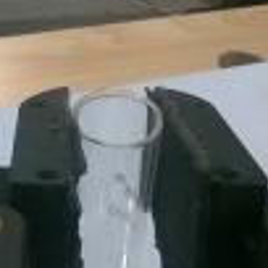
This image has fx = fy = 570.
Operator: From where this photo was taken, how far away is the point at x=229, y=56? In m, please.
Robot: Somewhere near 0.490 metres.
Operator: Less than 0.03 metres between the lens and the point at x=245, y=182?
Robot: No.
